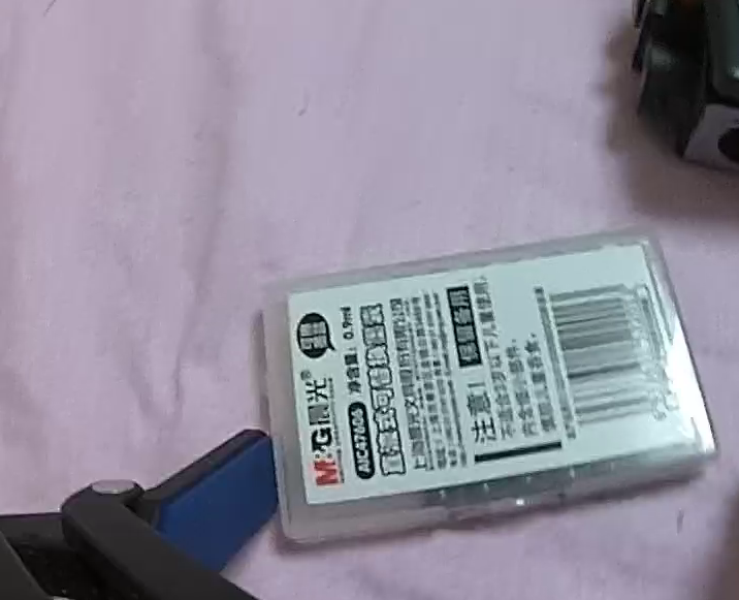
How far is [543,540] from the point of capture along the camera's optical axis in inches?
5.78

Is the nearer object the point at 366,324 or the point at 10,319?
the point at 366,324

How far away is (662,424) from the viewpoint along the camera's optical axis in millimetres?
144

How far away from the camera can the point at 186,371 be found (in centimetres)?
17.1

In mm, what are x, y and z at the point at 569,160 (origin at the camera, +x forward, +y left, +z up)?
(182, -48, 34)

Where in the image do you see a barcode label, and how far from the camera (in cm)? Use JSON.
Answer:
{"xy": [488, 378], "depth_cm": 15.3}

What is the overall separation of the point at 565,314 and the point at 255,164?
86 mm

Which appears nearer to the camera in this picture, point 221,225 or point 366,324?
point 366,324

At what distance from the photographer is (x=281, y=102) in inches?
7.81

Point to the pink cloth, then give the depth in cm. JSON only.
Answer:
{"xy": [231, 27], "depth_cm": 21.2}

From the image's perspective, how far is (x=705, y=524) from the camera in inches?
5.63

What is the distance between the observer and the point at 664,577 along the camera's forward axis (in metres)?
0.14

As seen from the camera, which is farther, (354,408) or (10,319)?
(10,319)

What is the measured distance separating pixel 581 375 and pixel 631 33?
10.5 cm

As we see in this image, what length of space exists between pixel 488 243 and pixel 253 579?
0.299 ft

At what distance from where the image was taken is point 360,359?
0.519 feet

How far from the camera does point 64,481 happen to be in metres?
0.16

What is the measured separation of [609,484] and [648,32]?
4.22 inches

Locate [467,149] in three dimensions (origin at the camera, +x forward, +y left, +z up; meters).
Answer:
(0.186, -0.024, 0.037)
